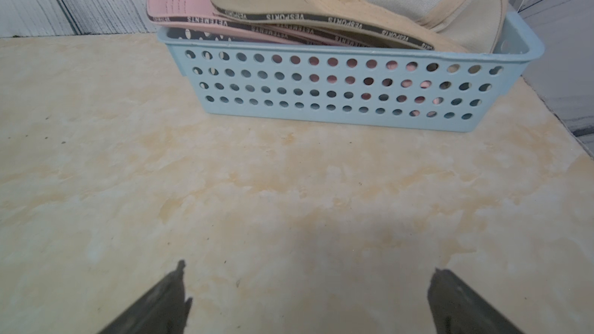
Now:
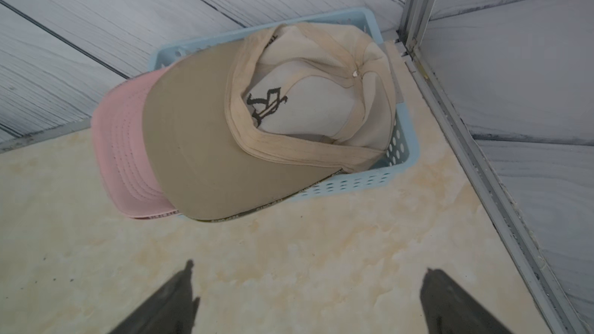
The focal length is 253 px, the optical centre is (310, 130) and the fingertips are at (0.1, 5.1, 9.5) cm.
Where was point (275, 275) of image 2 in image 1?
[304, 194]
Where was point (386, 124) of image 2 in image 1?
[491, 29]
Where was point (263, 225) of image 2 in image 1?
[300, 141]
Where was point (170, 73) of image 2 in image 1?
out of view
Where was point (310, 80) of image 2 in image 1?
out of view
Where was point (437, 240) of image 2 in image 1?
[546, 208]
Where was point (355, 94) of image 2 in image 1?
out of view
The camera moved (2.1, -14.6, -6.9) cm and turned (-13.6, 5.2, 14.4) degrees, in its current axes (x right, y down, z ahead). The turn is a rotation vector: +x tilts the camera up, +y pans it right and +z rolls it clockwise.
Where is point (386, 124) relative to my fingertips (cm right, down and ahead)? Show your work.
Match in image 1: (491, 29)
Lens distortion: small
Without the rotation = (491, 29) rotated by (13.6, -5.2, -14.4) degrees = (442, -86)
Shift in y = -86 - 124 = -210 px
Pixels from centre = -86 - 130 = -216 px
Depth = (focal length * move down - pixels from centre * move ahead) / shift = (253 * (-14.6) - (-216) * (-6.9)) / (-210) = (-3693.8 - 1490.4) / (-210) = -5184.2 / (-210) = 24.7 cm
Right of the camera = (x - centre x) * depth / focal length = (386 - 310) * 24.7 / 253 = 7.4 cm
Down from the camera = (y - centre y) * depth / focal length = (124 - 130) * 24.7 / 253 = -0.6 cm
From the fingertips = (right, down, depth) - fingertips = (7.4, -0.6, 24.7) - (0.1, 5.1, 9.5) = (7.3, -5.7, 15.2) cm
Between the fingers? no
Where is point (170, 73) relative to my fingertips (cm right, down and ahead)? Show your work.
Match in image 1: out of view, so can't triangulate
Estimated depth: about 26.1 cm
Right of the camera: about -14.5 cm
Down from the camera: about -5.4 cm
From the fingertips = (right, down, depth) - fingertips = (-14.5, -5.4, 26.1) - (0.1, 5.1, 9.5) = (-14.6, -10.5, 16.6) cm
Between the fingers? no
